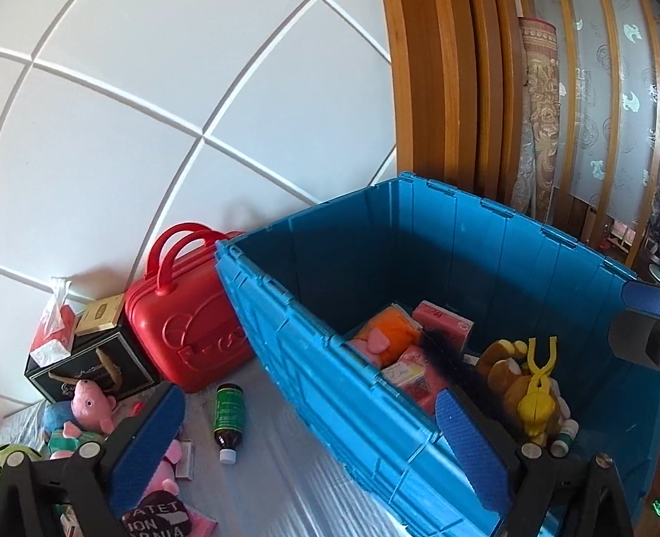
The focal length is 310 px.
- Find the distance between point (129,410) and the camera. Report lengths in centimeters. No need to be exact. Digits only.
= 49
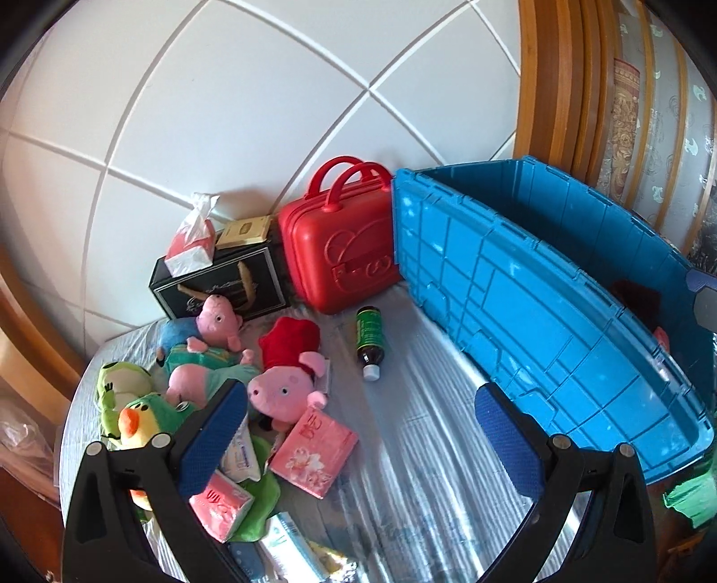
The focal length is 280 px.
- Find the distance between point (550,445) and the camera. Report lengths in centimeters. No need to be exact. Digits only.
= 6
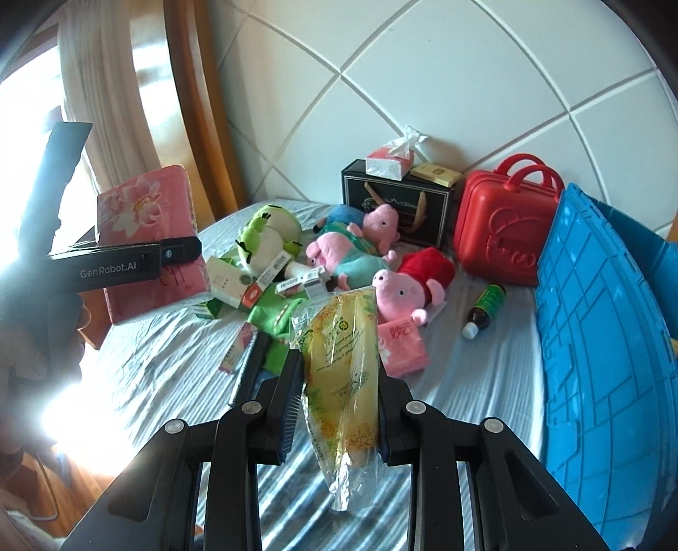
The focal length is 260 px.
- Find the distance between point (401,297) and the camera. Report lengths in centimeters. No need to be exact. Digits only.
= 44
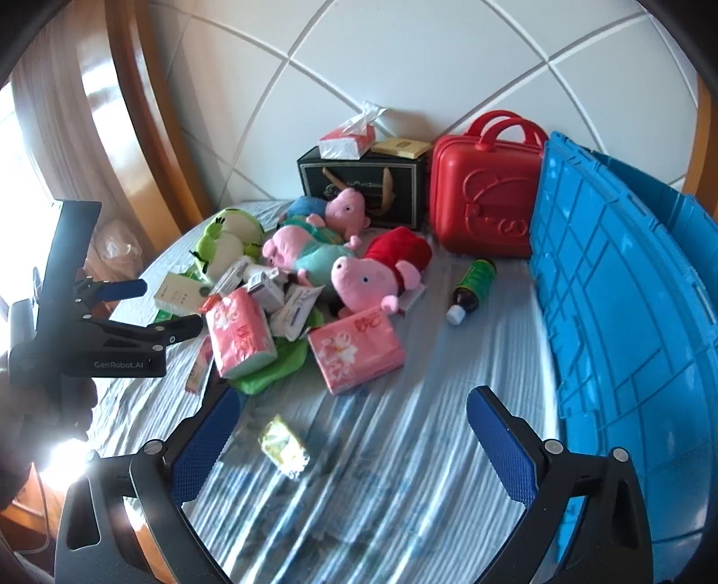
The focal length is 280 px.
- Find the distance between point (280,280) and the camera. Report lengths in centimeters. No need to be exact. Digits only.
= 44
